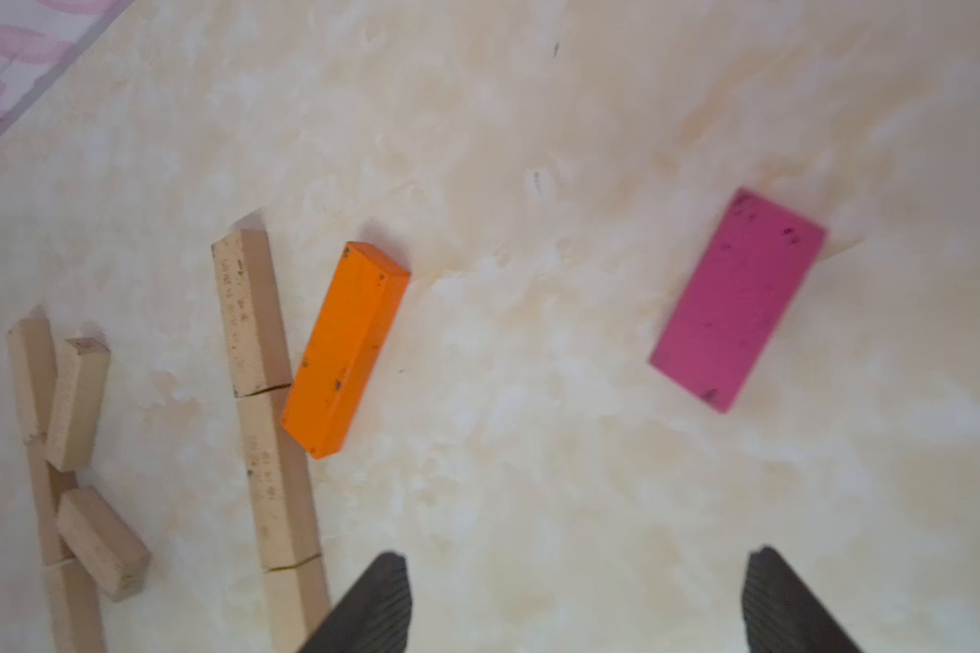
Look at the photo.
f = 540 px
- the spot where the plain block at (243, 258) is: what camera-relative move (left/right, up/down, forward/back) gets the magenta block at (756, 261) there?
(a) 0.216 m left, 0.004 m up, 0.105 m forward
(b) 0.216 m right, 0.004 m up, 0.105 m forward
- a
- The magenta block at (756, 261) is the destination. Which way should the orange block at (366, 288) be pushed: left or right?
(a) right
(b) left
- a
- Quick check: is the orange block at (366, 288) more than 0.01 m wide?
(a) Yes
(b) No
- a
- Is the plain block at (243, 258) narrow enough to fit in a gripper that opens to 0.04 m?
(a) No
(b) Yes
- b
